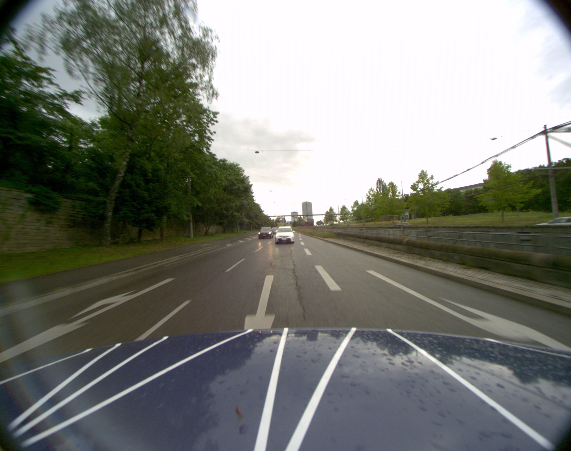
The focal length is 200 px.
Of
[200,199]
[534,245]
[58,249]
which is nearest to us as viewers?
[58,249]

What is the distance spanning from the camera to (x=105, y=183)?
12.1 m

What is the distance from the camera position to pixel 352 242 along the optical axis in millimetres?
15422

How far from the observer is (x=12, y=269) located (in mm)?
7583

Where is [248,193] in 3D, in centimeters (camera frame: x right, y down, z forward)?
(-802, -729, 4252)

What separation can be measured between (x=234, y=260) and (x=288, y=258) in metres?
2.83

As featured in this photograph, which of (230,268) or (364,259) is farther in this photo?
(364,259)

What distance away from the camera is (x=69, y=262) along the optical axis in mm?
9323

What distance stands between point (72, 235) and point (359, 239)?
19.0 metres

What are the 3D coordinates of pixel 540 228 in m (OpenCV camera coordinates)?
(20.14, 0.05, 15.93)

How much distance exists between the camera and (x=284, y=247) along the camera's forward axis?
1579 cm

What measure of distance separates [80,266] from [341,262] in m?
11.0

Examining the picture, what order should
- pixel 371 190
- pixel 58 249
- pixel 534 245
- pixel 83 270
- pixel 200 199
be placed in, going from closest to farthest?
1. pixel 83 270
2. pixel 58 249
3. pixel 534 245
4. pixel 200 199
5. pixel 371 190

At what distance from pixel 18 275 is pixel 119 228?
10278 mm

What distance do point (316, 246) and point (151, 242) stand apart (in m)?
14.3

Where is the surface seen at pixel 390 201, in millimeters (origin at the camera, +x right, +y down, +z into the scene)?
(32153, -8121, 61973)

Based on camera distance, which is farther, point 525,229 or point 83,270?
point 525,229

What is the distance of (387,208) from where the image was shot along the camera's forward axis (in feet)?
213

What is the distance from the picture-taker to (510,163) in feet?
98.8

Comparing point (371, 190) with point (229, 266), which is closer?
point (229, 266)

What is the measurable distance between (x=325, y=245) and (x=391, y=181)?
182 ft

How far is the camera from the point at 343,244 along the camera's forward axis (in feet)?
47.2

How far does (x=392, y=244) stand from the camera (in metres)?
10.4
